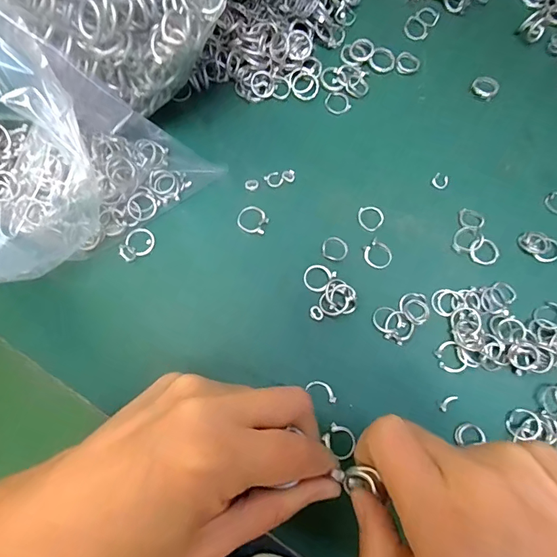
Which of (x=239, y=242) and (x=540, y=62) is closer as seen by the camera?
(x=239, y=242)

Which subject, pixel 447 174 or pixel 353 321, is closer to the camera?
pixel 353 321

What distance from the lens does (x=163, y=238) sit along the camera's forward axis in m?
0.348

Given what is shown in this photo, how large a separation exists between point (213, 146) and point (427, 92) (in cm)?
19.9

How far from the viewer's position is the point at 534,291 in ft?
1.123

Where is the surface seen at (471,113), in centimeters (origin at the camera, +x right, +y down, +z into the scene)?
(17.1, -14.6, 38.5)

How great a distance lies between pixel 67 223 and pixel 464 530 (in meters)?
0.318

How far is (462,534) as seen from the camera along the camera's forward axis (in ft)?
0.447

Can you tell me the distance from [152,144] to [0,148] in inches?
4.25

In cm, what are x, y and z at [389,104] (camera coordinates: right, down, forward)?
(9.9, -15.4, 38.5)

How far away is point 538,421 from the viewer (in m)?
0.310

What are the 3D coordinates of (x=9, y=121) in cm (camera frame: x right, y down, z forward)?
(-19.7, -11.5, 31.8)

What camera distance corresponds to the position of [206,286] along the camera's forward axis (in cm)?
34.4

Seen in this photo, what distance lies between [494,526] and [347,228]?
24.6 cm

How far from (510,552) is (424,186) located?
288mm

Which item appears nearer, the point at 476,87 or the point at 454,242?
the point at 454,242

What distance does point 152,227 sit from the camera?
1.144 ft

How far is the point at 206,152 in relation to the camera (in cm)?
36.8

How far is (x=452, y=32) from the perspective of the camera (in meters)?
0.406

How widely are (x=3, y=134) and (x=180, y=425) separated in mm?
281

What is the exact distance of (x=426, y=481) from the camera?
14.8 cm
